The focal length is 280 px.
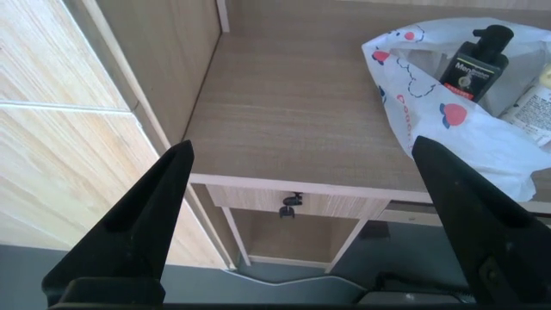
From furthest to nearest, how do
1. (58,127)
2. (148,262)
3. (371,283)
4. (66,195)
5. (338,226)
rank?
(371,283) → (338,226) → (66,195) → (58,127) → (148,262)

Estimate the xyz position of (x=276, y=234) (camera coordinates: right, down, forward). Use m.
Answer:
(0.000, 0.243, 0.940)

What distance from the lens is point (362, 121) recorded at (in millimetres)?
437

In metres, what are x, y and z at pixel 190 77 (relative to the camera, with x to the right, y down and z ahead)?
(-0.131, -0.128, 0.428)

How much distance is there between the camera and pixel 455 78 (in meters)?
0.40

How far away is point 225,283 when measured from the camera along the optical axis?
3.188 ft

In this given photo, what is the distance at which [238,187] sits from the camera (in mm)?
395

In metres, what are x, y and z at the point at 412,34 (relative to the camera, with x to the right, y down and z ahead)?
(0.205, -0.191, 0.423)

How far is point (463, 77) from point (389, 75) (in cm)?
10.9

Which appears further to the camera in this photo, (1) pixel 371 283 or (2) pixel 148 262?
(1) pixel 371 283

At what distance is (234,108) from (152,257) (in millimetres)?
375

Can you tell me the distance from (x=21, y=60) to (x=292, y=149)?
30.5 cm

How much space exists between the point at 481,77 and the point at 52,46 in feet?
1.60

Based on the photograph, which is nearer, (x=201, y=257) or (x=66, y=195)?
(x=66, y=195)

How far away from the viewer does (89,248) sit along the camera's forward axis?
75 millimetres

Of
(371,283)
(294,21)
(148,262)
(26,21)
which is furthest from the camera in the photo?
(371,283)

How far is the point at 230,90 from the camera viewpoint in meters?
0.47

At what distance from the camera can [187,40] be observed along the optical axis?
1.323 ft

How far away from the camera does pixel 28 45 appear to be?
0.23m

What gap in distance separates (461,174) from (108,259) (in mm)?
115

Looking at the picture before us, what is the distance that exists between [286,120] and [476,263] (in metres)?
0.36

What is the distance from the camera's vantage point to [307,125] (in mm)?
433

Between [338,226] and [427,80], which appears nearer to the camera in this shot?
[427,80]
